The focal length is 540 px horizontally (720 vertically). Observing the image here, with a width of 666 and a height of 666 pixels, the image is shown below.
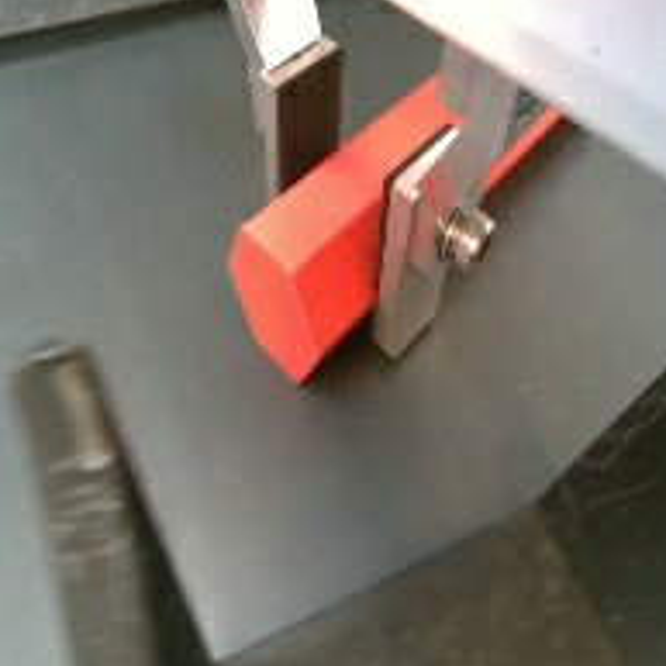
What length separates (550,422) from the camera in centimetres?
13.4

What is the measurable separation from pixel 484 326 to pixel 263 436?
6.5 centimetres

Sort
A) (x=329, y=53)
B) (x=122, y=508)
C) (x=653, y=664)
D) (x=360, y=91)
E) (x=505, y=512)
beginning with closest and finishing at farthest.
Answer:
(x=122, y=508) → (x=653, y=664) → (x=505, y=512) → (x=329, y=53) → (x=360, y=91)

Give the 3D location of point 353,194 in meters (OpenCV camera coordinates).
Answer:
(0.005, -0.026, 0.136)

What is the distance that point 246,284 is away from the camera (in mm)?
140

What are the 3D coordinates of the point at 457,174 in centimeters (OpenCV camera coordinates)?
(2.6, -2.5, 11.7)

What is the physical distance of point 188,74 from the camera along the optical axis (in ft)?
0.713

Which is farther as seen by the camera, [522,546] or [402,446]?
[402,446]

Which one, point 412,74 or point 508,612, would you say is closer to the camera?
point 508,612

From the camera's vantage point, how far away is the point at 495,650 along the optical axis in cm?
9.9

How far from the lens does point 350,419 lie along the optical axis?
0.439ft

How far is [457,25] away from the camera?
3.09 inches

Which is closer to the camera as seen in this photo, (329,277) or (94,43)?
(329,277)

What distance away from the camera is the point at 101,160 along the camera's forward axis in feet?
0.617

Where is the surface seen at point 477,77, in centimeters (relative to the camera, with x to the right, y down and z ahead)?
(2.7, -3.5, 10.2)

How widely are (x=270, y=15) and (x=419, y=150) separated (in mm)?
43

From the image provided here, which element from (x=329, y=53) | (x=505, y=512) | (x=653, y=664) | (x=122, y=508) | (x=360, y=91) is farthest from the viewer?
(x=360, y=91)

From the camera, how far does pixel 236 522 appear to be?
0.119m

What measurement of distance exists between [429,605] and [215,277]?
0.093m

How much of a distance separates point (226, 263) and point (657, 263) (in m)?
0.128

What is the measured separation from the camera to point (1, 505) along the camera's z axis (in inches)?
4.73

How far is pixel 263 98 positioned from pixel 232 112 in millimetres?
71
